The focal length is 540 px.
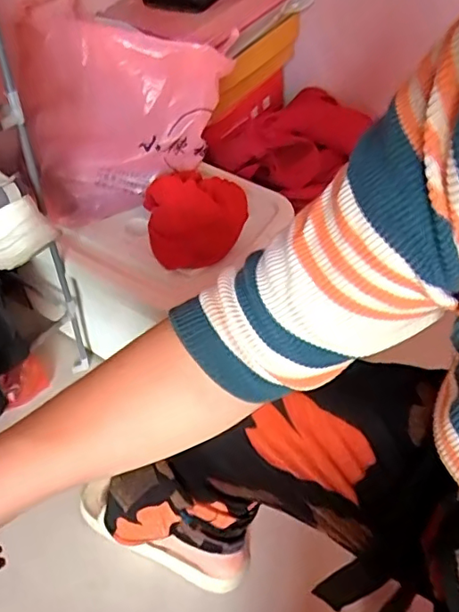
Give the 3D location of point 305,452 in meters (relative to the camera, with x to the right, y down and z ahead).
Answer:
(0.057, 0.110, 0.420)

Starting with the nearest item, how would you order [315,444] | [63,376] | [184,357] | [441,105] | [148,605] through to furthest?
[441,105] < [184,357] < [315,444] < [148,605] < [63,376]

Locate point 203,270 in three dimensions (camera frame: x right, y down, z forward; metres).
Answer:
(-0.039, -0.054, 0.813)

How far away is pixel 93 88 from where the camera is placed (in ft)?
2.69

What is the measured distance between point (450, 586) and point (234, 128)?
3.171ft

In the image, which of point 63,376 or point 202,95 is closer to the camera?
point 202,95

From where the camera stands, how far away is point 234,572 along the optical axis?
743mm

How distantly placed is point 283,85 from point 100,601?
3.556 ft

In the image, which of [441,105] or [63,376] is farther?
[63,376]

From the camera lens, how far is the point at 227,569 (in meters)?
0.74

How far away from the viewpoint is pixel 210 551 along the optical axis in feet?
2.29

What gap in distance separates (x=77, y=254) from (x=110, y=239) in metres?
0.08

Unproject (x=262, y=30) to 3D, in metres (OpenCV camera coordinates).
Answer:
(0.065, -0.544, 1.055)

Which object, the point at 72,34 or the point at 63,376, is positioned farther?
the point at 63,376

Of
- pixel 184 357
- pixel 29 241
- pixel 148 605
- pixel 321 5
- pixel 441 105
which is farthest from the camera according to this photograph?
pixel 321 5

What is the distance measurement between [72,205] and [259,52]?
0.54 metres

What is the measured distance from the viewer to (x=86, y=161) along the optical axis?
0.82 meters

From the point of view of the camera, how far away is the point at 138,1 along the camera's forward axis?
1.03 metres

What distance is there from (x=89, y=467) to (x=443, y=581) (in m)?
0.26

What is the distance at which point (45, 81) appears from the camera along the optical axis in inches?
32.43

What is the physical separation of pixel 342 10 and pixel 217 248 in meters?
0.73

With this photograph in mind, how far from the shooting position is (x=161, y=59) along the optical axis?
77.4 cm

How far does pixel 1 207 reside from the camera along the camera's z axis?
0.63 metres
